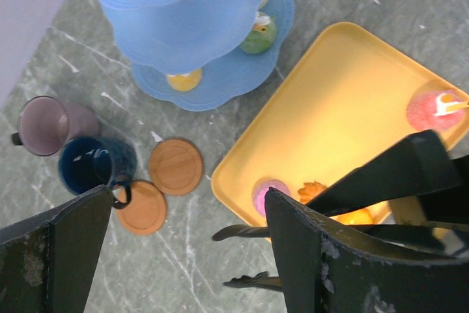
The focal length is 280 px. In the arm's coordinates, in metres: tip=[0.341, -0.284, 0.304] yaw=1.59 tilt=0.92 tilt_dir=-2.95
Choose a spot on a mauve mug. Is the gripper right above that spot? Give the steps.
Mauve mug: pixel (55, 120)
Where the gripper would land: (235, 173)
Error right in the picture ≈ -0.296 m
Error up in the picture ≈ 0.083 m
Picture right, in the arm's axes = (cos(yaw), sin(yaw)) = (cos(1.59), sin(1.59)) = (-0.019, 1.000)
Picture up, in the arm's axes = (-sin(yaw), cos(yaw)) = (-1.000, -0.019)
Move = error right * picture right + error up * picture up = -0.296 * (-0.019, 1.000) + 0.083 * (-1.000, -0.019) = (-0.077, -0.298) m
Target = tip + move = (0.341, -0.284) + (-0.077, -0.298) = (0.264, -0.582) m
Distance to move = sqrt((-0.077)^2 + (-0.298)^2) = 0.308 m
Lined up (within 0.02 m)? 0.308 >= 0.02, so no
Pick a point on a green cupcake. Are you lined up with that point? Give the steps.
Green cupcake: pixel (256, 44)
Where the gripper would land: (235, 173)
Error right in the picture ≈ 0.032 m
Error up in the picture ≈ 0.179 m
Picture right, in the arm's axes = (cos(yaw), sin(yaw)) = (cos(1.59), sin(1.59)) = (-0.019, 1.000)
Picture up, in the arm's axes = (-sin(yaw), cos(yaw)) = (-1.000, -0.019)
Move = error right * picture right + error up * picture up = 0.032 * (-0.019, 1.000) + 0.179 * (-1.000, -0.019) = (-0.180, 0.029) m
Target = tip + move = (0.341, -0.284) + (-0.180, 0.029) = (0.161, -0.255) m
Distance to move = sqrt((-0.180)^2 + 0.029^2) = 0.182 m
Lined up (within 0.02 m)? 0.182 >= 0.02, so no
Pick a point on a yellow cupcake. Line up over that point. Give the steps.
Yellow cupcake: pixel (184, 81)
Where the gripper would land: (235, 173)
Error right in the picture ≈ -0.074 m
Error up in the picture ≈ 0.134 m
Picture right, in the arm's axes = (cos(yaw), sin(yaw)) = (cos(1.59), sin(1.59)) = (-0.019, 1.000)
Picture up, in the arm's axes = (-sin(yaw), cos(yaw)) = (-1.000, -0.019)
Move = error right * picture right + error up * picture up = -0.074 * (-0.019, 1.000) + 0.134 * (-1.000, -0.019) = (-0.133, -0.077) m
Target = tip + move = (0.341, -0.284) + (-0.133, -0.077) = (0.208, -0.361) m
Distance to move = sqrt((-0.133)^2 + (-0.077)^2) = 0.154 m
Lined up already (within 0.02 m)? 0.154 >= 0.02, so no
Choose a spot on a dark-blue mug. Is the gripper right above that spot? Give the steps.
Dark-blue mug: pixel (98, 161)
Where the gripper would land: (235, 173)
Error right in the picture ≈ -0.232 m
Error up in the picture ≈ 0.016 m
Picture right, in the arm's axes = (cos(yaw), sin(yaw)) = (cos(1.59), sin(1.59)) = (-0.019, 1.000)
Picture up, in the arm's axes = (-sin(yaw), cos(yaw)) = (-1.000, -0.019)
Move = error right * picture right + error up * picture up = -0.232 * (-0.019, 1.000) + 0.016 * (-1.000, -0.019) = (-0.012, -0.232) m
Target = tip + move = (0.341, -0.284) + (-0.012, -0.232) = (0.329, -0.516) m
Distance to move = sqrt((-0.012)^2 + (-0.232)^2) = 0.232 m
Lined up (within 0.02 m)? 0.232 >= 0.02, so no
